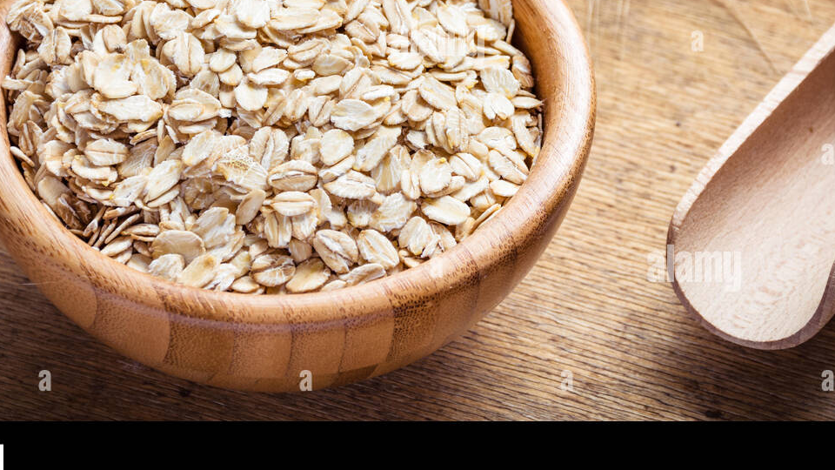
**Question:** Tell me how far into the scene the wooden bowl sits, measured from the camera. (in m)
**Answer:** 0.294 m

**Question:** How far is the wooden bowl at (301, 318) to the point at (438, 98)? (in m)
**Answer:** 0.062 m

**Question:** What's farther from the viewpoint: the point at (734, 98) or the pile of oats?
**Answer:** The point at (734, 98)

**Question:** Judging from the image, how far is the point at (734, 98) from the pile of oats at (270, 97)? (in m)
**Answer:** 0.139 m

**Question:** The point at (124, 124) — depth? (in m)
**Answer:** 0.322 m

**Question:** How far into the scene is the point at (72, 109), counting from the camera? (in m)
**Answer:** 0.321 m

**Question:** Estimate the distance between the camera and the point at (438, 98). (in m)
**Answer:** 0.332 m

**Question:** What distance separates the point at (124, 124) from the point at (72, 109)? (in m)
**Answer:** 0.011 m

